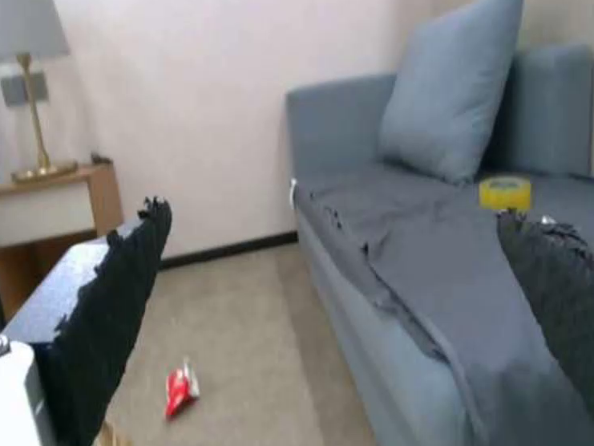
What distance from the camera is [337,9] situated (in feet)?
6.042

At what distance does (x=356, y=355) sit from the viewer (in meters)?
0.913

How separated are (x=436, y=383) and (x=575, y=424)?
16.6 cm

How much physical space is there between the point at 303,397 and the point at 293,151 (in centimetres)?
96.2

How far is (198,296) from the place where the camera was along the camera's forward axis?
1.618m

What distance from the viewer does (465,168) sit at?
3.852 feet

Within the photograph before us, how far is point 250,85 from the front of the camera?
1847 millimetres

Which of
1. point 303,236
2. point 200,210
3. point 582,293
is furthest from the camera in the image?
point 200,210

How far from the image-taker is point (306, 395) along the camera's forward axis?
40.33 inches

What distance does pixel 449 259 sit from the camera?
744 mm

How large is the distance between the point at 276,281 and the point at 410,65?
855mm

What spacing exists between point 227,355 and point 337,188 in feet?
1.800

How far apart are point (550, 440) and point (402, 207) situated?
0.629m

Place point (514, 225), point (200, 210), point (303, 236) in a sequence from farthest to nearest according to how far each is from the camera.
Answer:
point (200, 210), point (303, 236), point (514, 225)

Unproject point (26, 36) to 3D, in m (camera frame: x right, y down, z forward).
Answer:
(-0.976, -0.506, 1.398)

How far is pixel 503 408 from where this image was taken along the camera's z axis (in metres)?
0.459

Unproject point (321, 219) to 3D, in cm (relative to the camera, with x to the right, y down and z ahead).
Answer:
(7.0, -0.8, 112.7)

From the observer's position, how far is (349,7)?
72.70 inches

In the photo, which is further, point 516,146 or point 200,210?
point 200,210

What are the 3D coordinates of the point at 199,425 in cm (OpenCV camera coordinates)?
(-24.5, 38.1, 98.0)

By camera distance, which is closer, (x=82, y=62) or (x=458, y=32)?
(x=458, y=32)

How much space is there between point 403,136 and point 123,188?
4.188ft

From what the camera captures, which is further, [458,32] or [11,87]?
[11,87]
